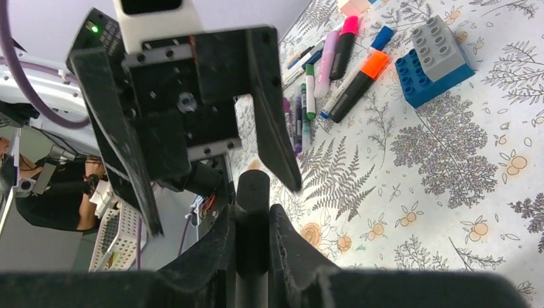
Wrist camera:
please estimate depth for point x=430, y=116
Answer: 35.6 centimetres.
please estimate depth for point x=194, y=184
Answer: 62.9 centimetres.
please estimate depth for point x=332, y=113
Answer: 46.9 centimetres.
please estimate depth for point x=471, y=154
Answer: 30.4 centimetres.
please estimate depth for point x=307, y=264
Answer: 7.9 centimetres.
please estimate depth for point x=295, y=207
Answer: 46.0 centimetres.
